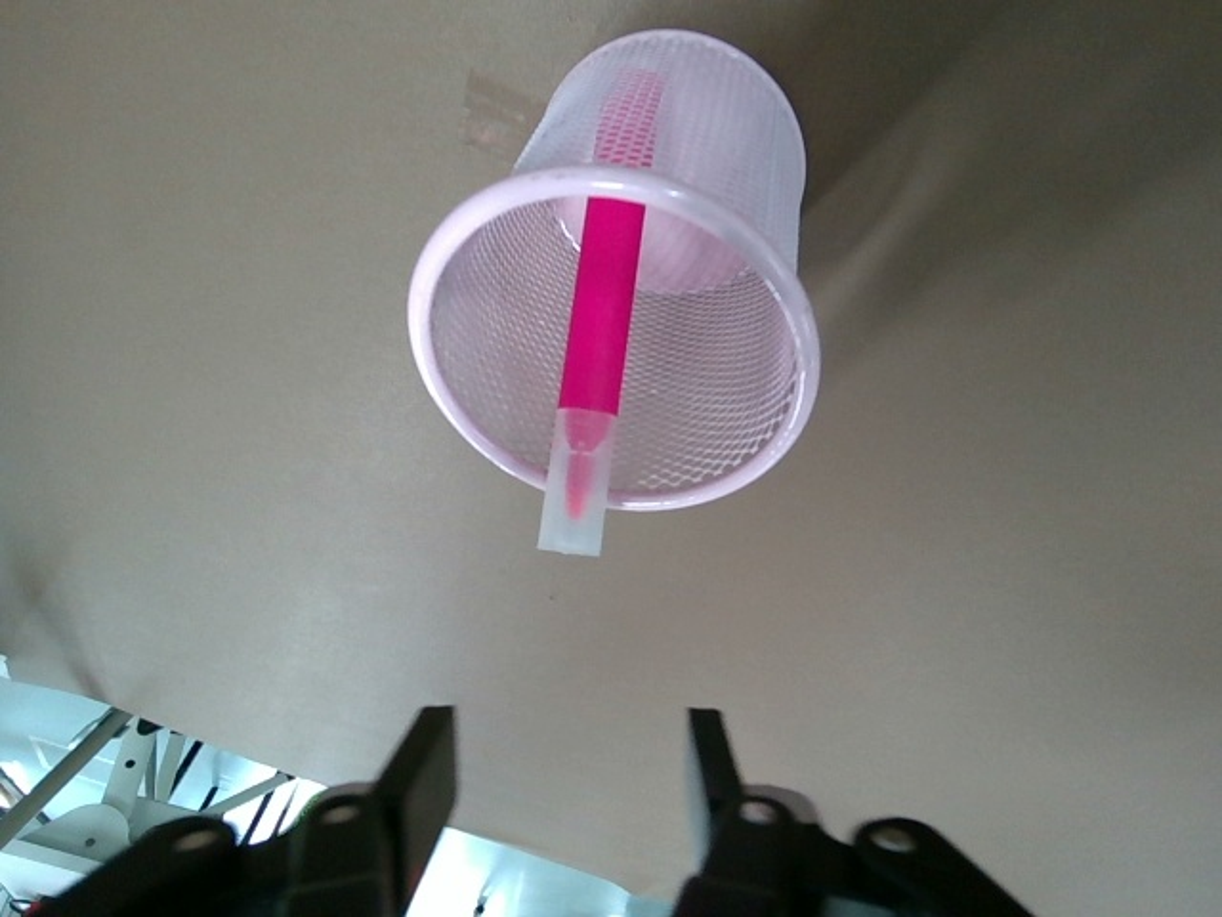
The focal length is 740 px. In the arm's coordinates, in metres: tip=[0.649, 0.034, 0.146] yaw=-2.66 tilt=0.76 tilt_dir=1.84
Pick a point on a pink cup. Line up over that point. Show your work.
Pink cup: at (755, 411)
Where the gripper would land: (665, 342)
Offset right in the image ~ 0.031 m
Offset up in the image ~ 0.037 m, ignoring height (the point only appears below the landing spot because of the viewpoint)
Image right, in the arm's axes = (cos(yaw), sin(yaw)) = (cos(-2.66), sin(-2.66)) = (-0.886, -0.463)
Image up, in the arm's axes = (-sin(yaw), cos(yaw)) = (0.463, -0.886)
Move = offset right * image right + offset up * image up = 0.031 * (-0.886, -0.463) + 0.037 * (0.463, -0.886) = (-0.010, -0.047) m
Target = tip + move = (0.649, 0.034) + (-0.010, -0.047) = (0.639, -0.013) m
Distance to move = sqrt((-0.010)**2 + (-0.047)**2) = 0.048 m
Lined up already (within 0.02 m)? 0.048 >= 0.02, so no
